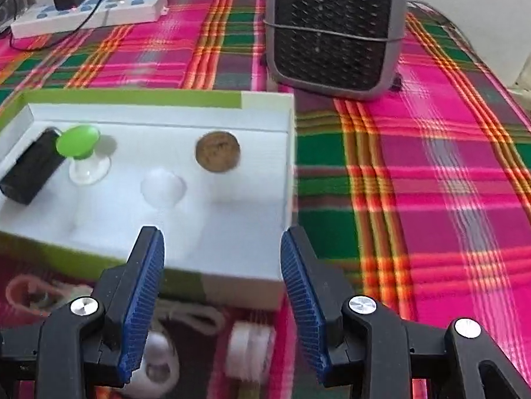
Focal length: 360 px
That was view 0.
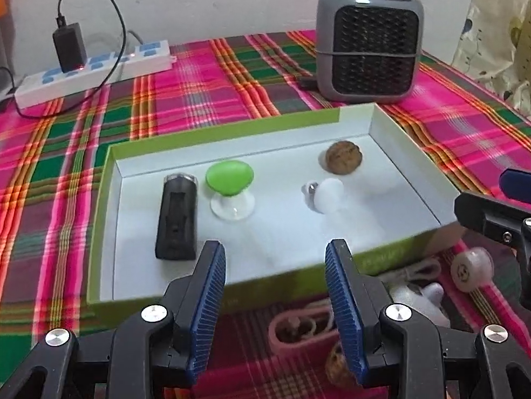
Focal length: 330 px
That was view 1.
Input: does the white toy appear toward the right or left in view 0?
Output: Left.
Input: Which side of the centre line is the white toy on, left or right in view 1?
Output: Right.
